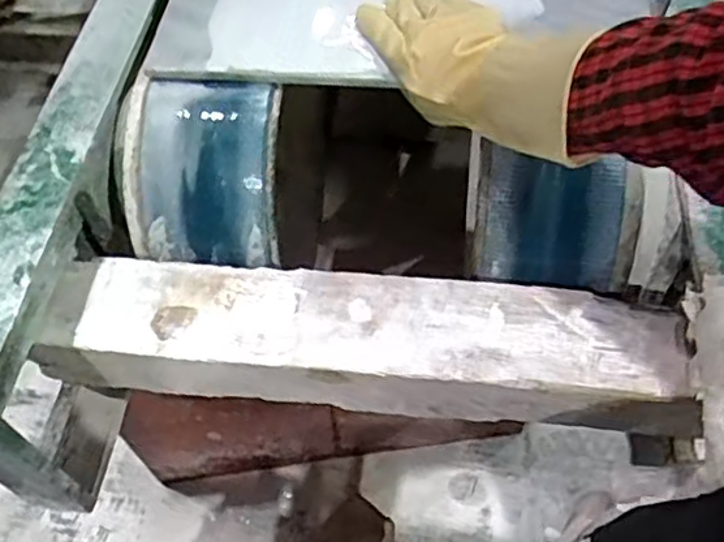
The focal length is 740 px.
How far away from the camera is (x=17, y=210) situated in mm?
616

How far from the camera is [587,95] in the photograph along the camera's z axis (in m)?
0.47

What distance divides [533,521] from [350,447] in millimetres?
312

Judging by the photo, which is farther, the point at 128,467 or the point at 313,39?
the point at 128,467

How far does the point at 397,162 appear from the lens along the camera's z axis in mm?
1452

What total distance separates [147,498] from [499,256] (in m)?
0.82

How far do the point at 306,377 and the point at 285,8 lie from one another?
0.36m

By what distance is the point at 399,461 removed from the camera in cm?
123.6

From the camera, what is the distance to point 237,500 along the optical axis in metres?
1.20

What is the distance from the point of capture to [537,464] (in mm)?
1212

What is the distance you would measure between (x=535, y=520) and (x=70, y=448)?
2.483ft

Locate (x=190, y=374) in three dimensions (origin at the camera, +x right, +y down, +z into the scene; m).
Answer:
(-0.151, 0.091, 0.648)

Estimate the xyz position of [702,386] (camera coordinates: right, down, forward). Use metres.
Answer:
(0.235, 0.080, 0.509)

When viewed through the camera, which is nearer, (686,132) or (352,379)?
(686,132)

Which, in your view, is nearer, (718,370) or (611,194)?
(718,370)

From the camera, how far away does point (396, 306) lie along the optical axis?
0.64 meters

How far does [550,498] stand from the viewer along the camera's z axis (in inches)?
46.68

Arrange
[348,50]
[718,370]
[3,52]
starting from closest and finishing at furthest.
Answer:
[718,370]
[348,50]
[3,52]

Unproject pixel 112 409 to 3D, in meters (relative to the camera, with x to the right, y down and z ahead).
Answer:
(-0.259, 0.144, 0.765)

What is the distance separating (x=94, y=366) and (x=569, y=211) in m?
0.45

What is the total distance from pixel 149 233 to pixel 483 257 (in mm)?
306

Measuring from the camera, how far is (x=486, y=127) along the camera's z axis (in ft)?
1.83

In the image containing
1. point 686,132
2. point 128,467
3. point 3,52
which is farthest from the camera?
point 3,52
